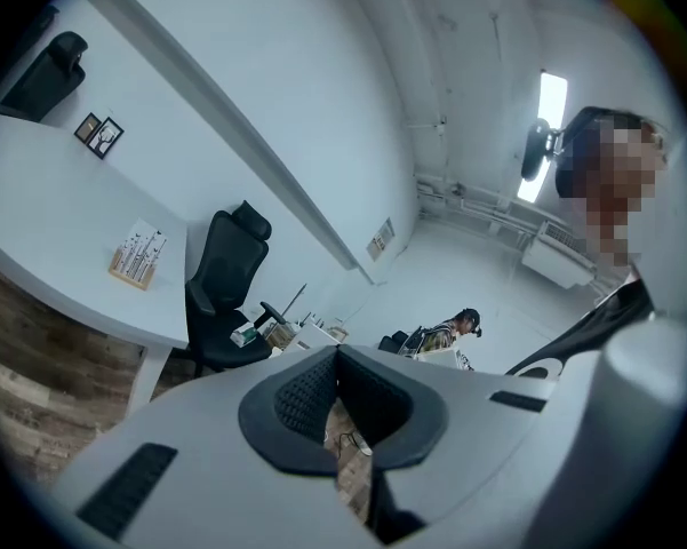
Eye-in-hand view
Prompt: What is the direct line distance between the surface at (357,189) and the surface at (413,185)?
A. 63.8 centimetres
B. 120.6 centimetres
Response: B. 120.6 centimetres

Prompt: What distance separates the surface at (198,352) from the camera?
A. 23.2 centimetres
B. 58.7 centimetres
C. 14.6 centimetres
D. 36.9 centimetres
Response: B. 58.7 centimetres

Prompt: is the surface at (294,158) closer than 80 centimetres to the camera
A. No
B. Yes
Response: A. No

